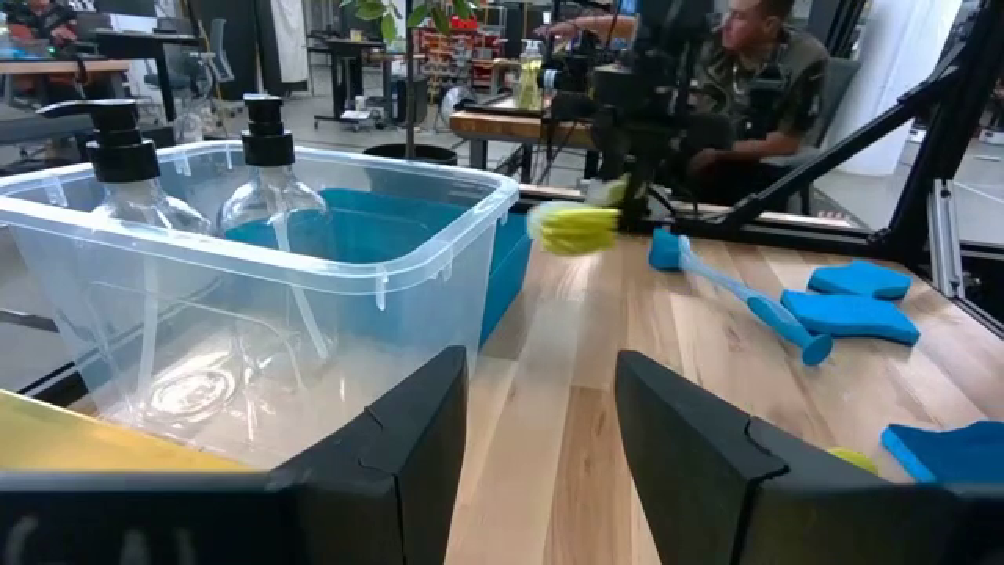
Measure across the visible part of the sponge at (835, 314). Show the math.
Actual size: about 11.3 cm
Opposite edges: (789, 310), (911, 323)
Size in pixels = sqrt((911 - 789)^2 + (323 - 310)^2) = 123 px
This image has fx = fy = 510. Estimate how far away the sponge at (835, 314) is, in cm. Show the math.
Depth = focal length * actual size / size in pixels = 510 * 11.3 / 123 = 46.9 cm
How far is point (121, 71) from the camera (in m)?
2.497
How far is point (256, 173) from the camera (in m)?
0.307
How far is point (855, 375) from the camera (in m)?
0.420
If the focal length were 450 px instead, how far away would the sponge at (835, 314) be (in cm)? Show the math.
Depth = focal length * actual size / size in pixels = 450 * 11.3 / 123 = 41.3 cm
